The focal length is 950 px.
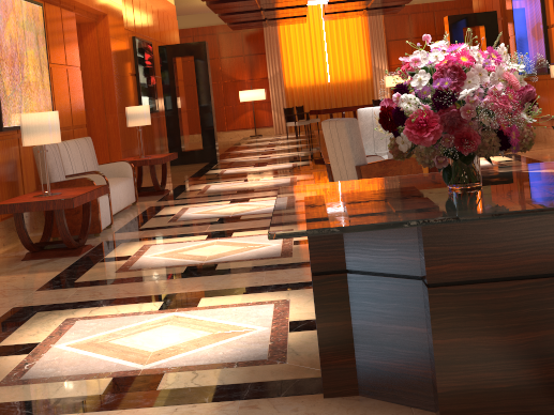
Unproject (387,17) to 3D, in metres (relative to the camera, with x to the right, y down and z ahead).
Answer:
(3.57, -6.14, 30.37)

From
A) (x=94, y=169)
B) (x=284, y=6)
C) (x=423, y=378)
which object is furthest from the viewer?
(x=284, y=6)

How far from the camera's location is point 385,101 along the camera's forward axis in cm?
402

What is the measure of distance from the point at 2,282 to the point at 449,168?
441 cm

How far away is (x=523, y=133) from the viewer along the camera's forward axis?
3.86 m

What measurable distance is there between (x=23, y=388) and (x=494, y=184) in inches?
89.4

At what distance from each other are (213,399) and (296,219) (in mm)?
924

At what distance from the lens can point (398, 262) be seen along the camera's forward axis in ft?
11.7

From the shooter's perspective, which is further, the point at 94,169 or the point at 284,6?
the point at 284,6

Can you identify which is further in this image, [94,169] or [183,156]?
[183,156]

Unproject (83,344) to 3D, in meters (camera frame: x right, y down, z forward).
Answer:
(-1.02, 0.72, 5.06)

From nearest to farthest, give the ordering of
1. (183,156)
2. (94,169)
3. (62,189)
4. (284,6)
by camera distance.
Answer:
(62,189), (94,169), (183,156), (284,6)

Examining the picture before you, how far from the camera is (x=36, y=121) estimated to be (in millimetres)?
8060

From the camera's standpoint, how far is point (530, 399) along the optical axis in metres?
3.40

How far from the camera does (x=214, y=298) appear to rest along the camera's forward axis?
19.4 feet

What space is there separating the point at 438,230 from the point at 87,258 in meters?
5.20

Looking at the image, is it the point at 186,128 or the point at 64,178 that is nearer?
the point at 64,178

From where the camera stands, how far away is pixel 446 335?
3383 millimetres

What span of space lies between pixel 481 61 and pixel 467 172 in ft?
1.54

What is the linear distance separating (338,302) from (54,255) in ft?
16.5

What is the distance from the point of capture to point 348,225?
3218 millimetres

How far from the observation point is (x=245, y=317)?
210 inches

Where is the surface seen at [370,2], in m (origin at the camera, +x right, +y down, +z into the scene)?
(2.32, -5.09, 23.29)
